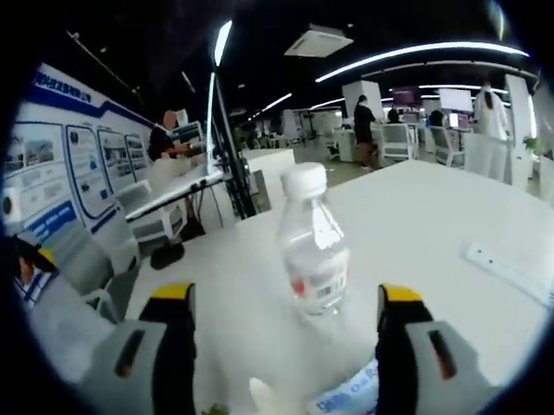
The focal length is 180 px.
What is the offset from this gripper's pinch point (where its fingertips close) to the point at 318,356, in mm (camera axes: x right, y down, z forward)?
(25, 100, 12)

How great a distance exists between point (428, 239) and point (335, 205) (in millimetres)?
254

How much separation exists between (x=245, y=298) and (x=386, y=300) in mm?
212

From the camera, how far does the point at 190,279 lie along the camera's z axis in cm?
29.2

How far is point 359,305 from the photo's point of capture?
18.7 centimetres

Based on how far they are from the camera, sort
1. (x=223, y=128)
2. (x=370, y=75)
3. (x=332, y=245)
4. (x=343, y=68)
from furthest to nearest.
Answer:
1. (x=370, y=75)
2. (x=343, y=68)
3. (x=223, y=128)
4. (x=332, y=245)

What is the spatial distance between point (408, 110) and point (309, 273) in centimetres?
347.4

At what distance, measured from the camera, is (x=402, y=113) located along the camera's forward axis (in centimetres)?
234.9

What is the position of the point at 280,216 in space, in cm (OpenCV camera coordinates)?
(-0.9, 2.2, 46.4)

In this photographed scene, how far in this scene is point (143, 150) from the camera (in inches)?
118.85

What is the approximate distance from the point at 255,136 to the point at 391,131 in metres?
3.979

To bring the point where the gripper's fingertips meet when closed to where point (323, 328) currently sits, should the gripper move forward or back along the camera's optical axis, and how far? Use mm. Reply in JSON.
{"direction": "forward", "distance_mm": 45}

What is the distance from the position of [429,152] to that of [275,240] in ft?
15.536

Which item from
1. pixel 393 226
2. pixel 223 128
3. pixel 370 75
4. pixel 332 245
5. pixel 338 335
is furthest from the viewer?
pixel 370 75

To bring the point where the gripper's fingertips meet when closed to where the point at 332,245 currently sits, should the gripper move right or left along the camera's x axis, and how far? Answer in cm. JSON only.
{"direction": "right", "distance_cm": 2.5}

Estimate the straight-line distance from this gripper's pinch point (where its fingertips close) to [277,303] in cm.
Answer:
12.0

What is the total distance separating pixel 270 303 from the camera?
0.222 meters

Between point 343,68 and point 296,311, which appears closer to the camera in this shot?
point 296,311

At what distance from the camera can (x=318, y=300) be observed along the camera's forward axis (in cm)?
14.5

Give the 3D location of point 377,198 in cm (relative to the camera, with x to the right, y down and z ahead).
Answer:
(25.3, -2.5, 44.0)

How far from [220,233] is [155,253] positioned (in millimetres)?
185

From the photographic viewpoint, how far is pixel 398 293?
8.1 cm

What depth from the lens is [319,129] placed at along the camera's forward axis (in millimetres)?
4906

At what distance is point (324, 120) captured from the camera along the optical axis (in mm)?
4836

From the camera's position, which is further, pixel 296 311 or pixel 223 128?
pixel 223 128

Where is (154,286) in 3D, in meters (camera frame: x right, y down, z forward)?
(-0.265, 0.163, 0.278)

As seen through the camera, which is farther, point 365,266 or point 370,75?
point 370,75
